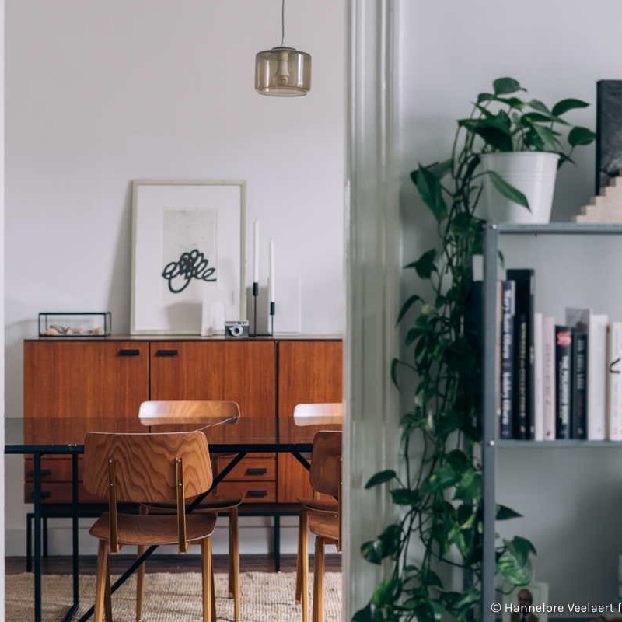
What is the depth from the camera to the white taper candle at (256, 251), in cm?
407.0
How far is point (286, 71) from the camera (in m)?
3.139
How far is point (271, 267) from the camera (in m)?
4.090
